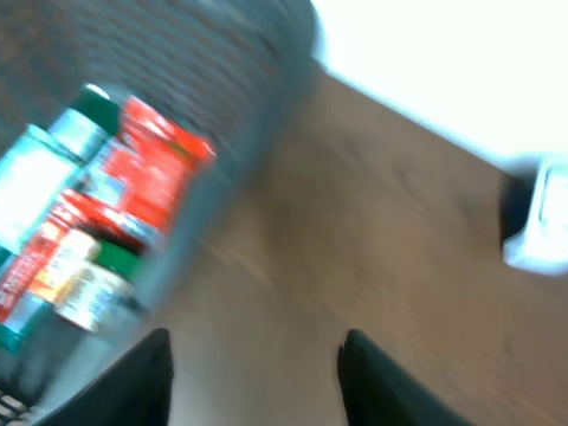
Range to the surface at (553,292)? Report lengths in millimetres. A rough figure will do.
581 millimeters
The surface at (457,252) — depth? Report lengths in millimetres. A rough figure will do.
567 millimeters
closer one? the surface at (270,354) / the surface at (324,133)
the surface at (270,354)
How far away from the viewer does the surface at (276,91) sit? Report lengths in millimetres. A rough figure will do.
260 millimeters
